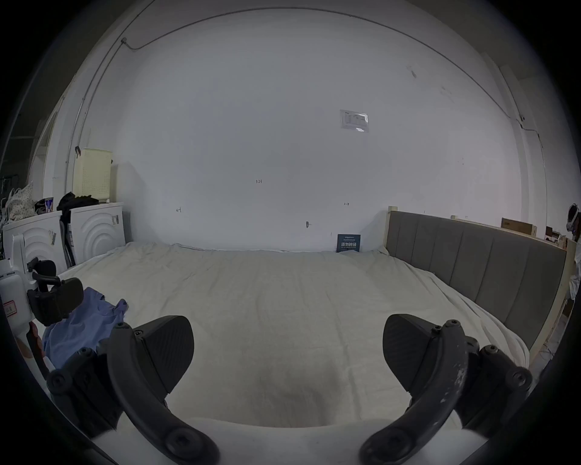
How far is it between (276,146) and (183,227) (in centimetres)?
90.4

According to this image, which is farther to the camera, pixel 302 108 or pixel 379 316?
pixel 302 108

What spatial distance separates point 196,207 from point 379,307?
124.7cm

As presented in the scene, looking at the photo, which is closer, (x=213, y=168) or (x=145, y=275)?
(x=145, y=275)

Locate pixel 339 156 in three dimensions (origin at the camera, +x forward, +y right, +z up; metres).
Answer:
(1.081, 0.336, 0.528)

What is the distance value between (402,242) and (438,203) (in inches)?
29.48

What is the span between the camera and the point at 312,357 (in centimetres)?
31.3

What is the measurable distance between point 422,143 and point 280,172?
1.236m

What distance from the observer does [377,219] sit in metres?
1.159

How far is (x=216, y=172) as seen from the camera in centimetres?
108.7

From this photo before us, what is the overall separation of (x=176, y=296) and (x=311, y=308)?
0.452 meters

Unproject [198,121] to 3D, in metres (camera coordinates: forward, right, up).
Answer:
(1.006, -0.704, 0.846)

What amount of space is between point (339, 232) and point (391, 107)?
3.769 feet

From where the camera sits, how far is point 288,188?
3.666 ft

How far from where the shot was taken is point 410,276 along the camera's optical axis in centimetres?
64.4

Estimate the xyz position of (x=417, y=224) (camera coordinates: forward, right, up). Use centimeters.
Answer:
(75.6, 67.8, 4.7)

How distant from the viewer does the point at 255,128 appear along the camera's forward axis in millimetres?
1036

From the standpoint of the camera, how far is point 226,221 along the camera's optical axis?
3.762ft

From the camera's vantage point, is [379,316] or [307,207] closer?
[379,316]

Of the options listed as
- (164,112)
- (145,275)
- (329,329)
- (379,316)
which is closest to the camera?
(329,329)

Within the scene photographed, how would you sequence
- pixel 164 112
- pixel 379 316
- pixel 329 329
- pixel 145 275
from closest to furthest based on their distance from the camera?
pixel 329 329 < pixel 379 316 < pixel 145 275 < pixel 164 112

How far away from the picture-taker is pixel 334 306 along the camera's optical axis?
1.644 ft

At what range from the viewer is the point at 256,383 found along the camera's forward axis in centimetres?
24.1
